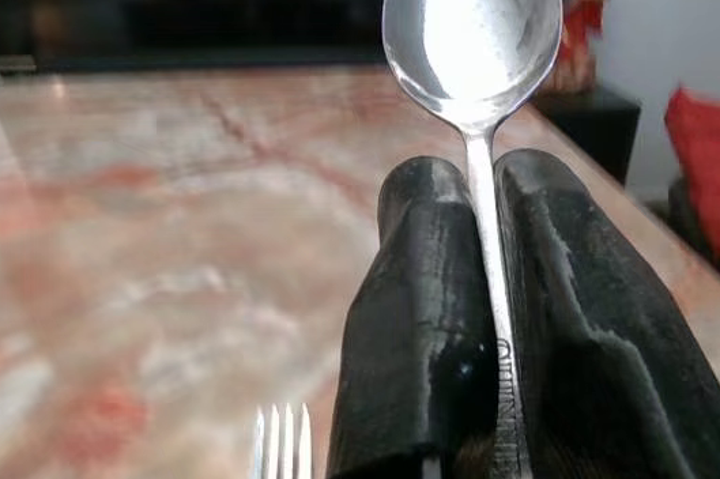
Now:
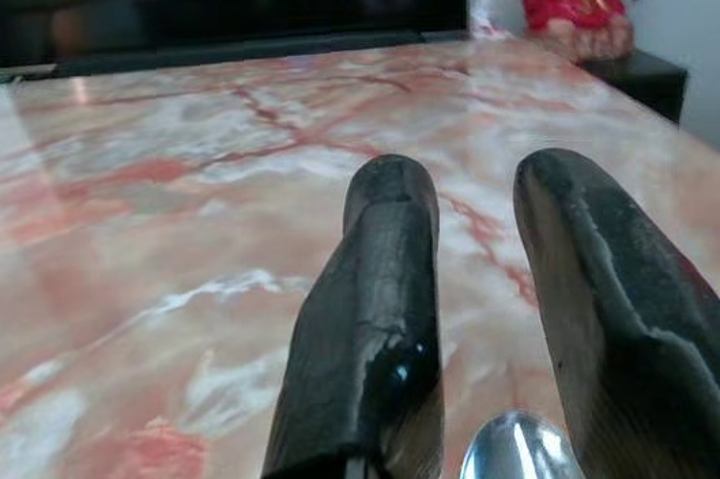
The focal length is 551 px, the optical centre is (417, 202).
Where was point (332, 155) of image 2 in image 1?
[289, 176]
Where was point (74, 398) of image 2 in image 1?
[43, 367]
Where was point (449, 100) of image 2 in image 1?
[402, 129]
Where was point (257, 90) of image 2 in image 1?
[229, 108]
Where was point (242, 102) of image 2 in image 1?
[214, 120]
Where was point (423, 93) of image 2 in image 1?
[380, 119]
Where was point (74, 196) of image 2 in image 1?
[49, 195]
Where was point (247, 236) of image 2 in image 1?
[203, 241]
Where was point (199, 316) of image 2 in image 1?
[154, 306]
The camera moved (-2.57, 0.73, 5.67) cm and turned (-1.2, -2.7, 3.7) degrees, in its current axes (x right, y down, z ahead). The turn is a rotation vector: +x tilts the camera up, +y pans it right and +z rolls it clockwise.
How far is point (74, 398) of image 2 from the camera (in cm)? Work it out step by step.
In image 1: (43, 367)
Lens distortion: small
Corrected for the turn = (43, 367) rotated by (1.2, 2.7, -3.7) degrees = (92, 372)
Disparity in y = 372 - 398 = -26 px
Pixels from centre = 372 - 202 = 170 px
Depth = (focal length * move down - pixels from centre * move ahead) / disparity = (551 * 0.73 - 170 * 5.67) / (-26) = (402.23 - 963.9) / (-26) = -561.67 / (-26) = 21.6 cm
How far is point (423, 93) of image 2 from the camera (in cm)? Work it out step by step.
In image 1: (380, 119)
Lens distortion: small
Corrected for the turn = (380, 119) rotated by (1.2, 2.7, -3.7) degrees = (400, 109)
Disparity in x = 400 - 423 = -23 px
Pixels from centre = 400 - 417 = -17 px
Depth = (focal length * move right - pixels from centre * move ahead) / disparity = (551 * (-2.57) - (-17) * 5.67) / (-23) = (-1416.07 - (-96.39)) / (-23) = -1319.68 / (-23) = 57.4 cm
